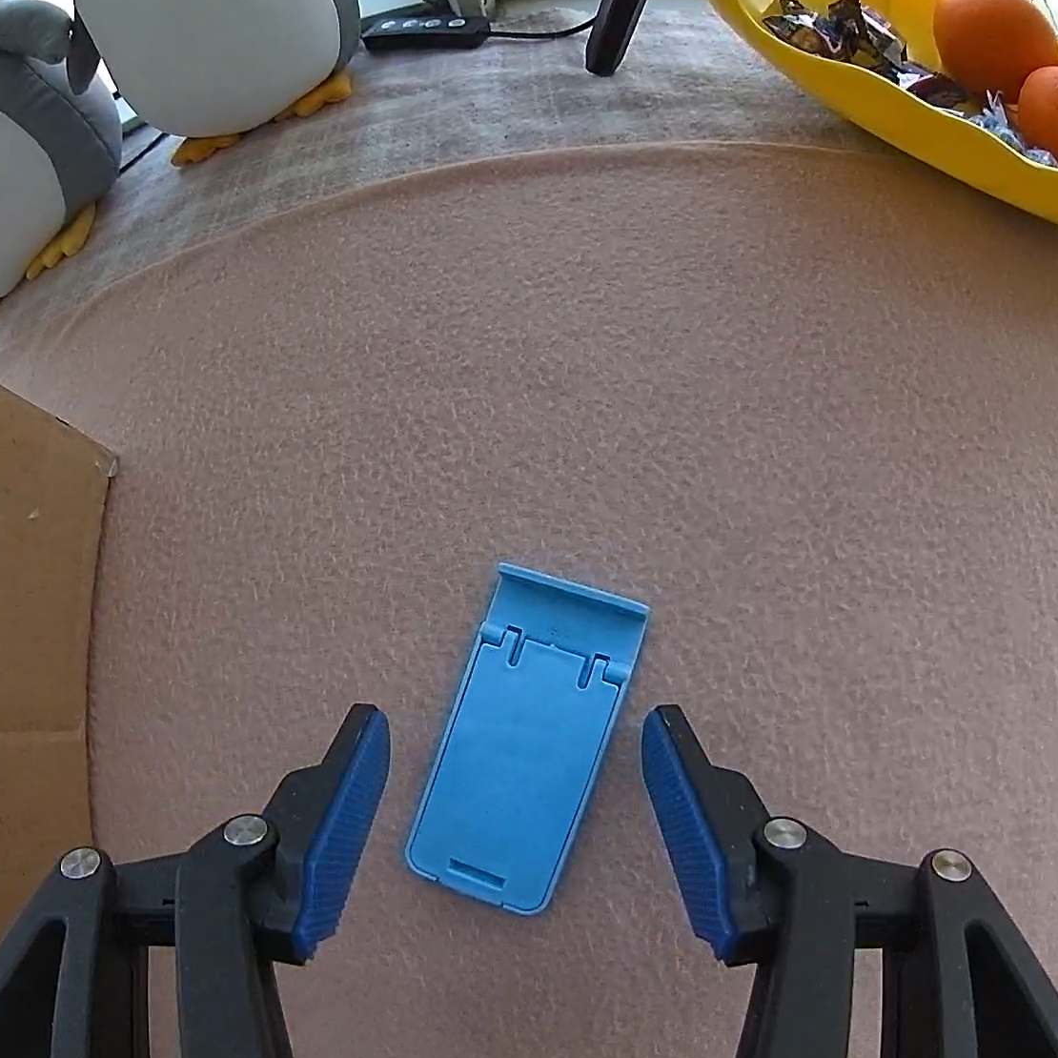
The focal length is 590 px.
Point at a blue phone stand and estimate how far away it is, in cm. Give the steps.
Pixel: (531, 743)
Opposite edges: (449, 715), (600, 766)
Apparent size = sqrt((600 - 449)**2 + (766 - 715)**2) = 159 px
True size ~ 3.6 cm
Depth = focal length * true size / apparent size = 590 * 3.6 / 159 = 13.4 cm
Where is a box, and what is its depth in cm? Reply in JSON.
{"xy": [26, 572], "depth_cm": 13.1}
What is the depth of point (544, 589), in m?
0.14
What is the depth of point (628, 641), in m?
0.13
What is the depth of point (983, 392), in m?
0.13
